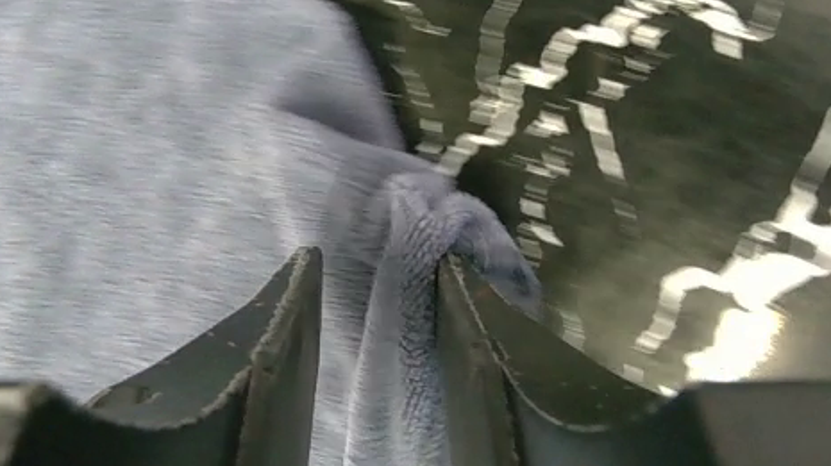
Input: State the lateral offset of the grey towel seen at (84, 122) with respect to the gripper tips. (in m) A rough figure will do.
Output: Left by 0.07 m
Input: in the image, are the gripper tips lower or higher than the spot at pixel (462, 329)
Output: Higher
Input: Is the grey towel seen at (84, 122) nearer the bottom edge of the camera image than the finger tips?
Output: No
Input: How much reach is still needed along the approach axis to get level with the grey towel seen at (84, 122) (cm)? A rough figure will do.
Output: 4 cm
